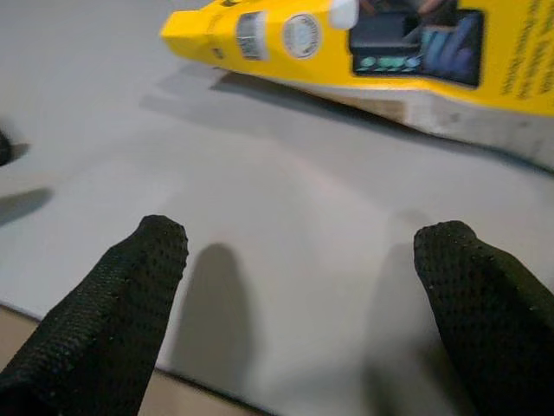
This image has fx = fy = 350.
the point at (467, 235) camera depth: 0.09 meters.
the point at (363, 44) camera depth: 0.12 meters.
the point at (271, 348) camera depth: 0.10 meters.
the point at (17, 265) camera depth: 0.12 meters.
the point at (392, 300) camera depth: 0.10 meters.
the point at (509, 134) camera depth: 0.11 meters.
